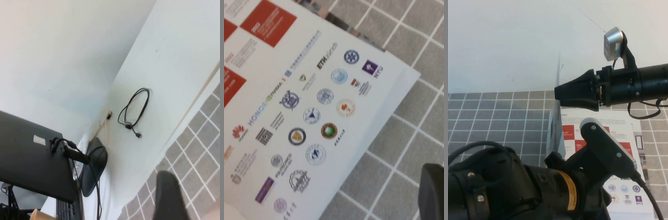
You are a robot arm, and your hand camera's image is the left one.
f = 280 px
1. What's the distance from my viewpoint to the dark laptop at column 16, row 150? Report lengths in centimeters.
82.4 centimeters
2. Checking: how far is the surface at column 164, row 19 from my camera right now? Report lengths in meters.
0.956 meters
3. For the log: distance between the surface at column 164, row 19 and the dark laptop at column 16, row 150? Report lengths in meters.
0.641 meters
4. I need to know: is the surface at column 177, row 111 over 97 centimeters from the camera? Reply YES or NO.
NO
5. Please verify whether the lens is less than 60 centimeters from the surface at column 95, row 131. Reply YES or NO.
NO
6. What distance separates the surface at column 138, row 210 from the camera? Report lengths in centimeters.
60.7 centimeters
